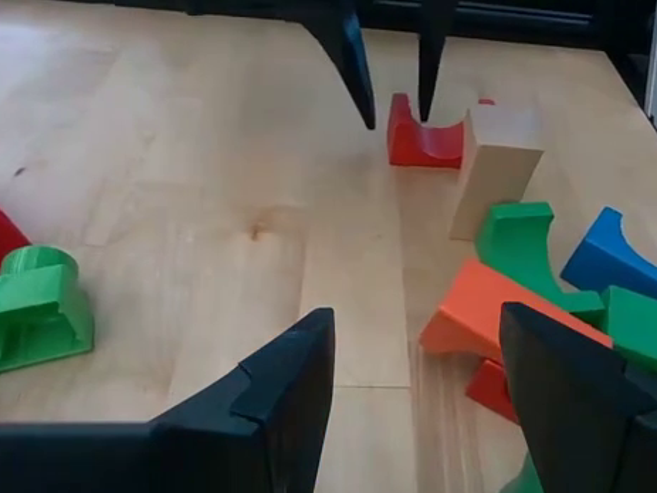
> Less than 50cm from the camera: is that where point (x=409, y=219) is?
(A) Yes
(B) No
A
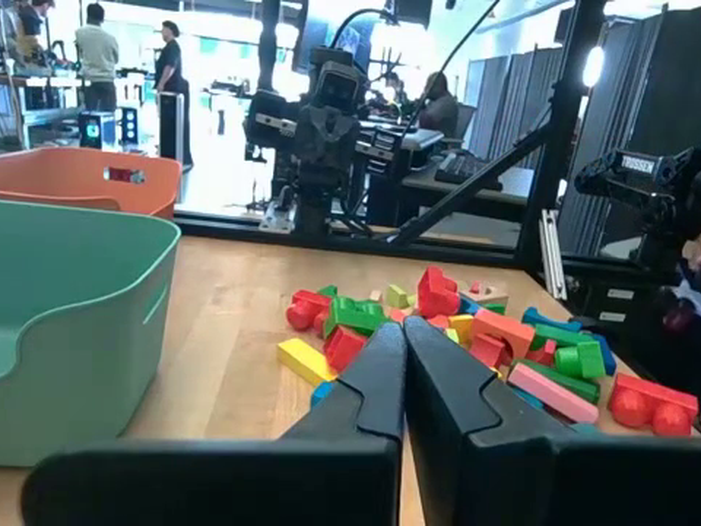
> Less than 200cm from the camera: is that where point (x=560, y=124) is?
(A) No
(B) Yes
B
